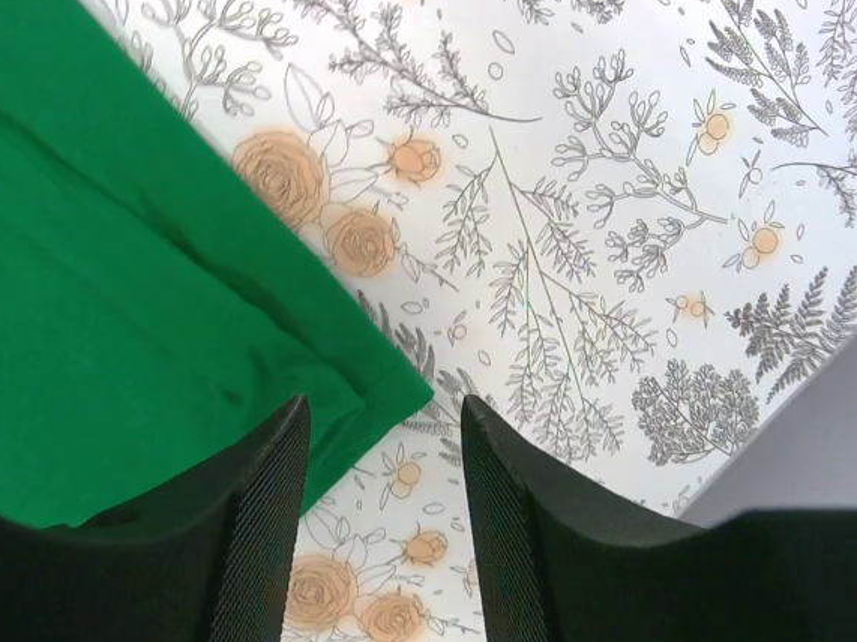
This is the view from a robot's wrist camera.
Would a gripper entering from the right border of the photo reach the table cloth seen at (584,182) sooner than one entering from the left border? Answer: Yes.
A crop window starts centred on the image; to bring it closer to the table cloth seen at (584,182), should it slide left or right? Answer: Right.
